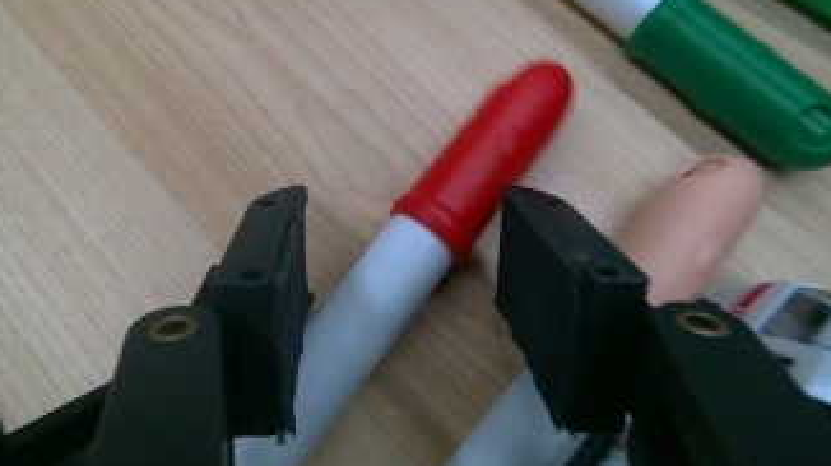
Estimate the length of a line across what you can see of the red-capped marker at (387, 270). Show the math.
Physical size ≈ 1.4 cm
Opposite edges: (365, 254), (424, 298)
Size in pixels = √((424 − 365)² + (298 − 254)²) = 74 px
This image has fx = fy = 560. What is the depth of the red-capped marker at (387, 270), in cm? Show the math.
Depth = focal length × physical size / size in pixels = 560 × 1.4 / 74 = 10.6 cm
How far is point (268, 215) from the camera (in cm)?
8.5
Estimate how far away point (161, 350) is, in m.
0.061
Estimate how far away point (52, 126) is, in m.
0.123
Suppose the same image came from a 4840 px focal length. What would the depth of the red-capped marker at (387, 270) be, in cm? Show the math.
Depth = focal length × physical size / size in pixels = 4840 × 1.4 / 74 = 91.6 cm
